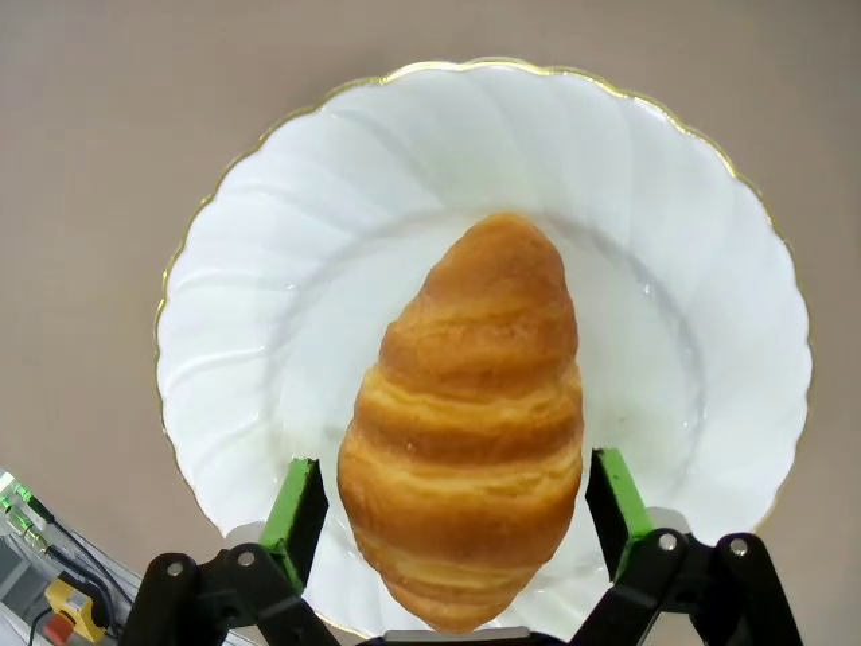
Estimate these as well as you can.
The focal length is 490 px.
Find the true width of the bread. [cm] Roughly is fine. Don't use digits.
six centimetres

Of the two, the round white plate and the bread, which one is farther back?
the round white plate

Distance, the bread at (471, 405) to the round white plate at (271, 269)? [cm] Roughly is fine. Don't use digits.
seven centimetres

